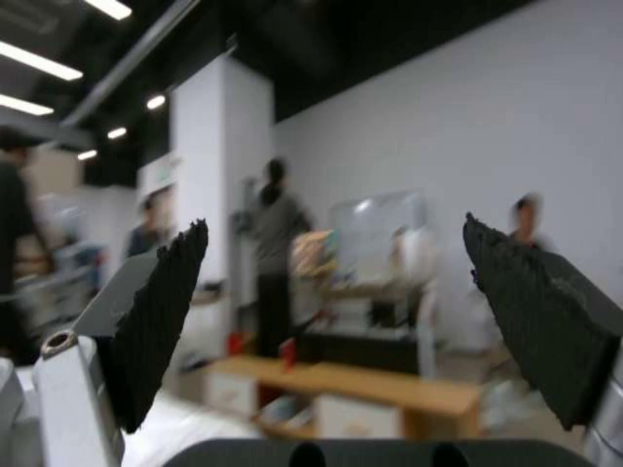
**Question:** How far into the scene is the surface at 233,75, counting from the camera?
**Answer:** approximately 436.9 centimeters

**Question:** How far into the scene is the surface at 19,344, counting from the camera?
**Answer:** approximately 199.1 centimeters

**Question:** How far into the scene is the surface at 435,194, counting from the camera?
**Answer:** approximately 417.8 centimeters

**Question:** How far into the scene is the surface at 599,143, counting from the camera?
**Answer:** approximately 321.2 centimeters

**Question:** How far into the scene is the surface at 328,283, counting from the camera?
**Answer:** approximately 319.3 centimeters

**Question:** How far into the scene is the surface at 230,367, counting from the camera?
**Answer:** approximately 224.1 centimeters

